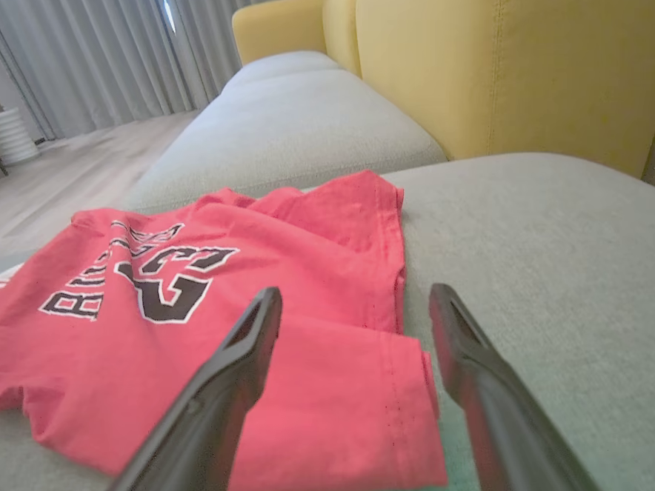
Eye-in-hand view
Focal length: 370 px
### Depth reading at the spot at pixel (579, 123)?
20.2 inches

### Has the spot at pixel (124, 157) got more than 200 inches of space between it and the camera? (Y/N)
N

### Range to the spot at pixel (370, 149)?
23.2 inches

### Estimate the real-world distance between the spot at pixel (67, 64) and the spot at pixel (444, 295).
161.6 inches

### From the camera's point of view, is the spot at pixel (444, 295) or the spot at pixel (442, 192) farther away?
the spot at pixel (442, 192)

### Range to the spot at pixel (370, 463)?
5.1 inches

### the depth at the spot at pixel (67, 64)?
126.0 inches

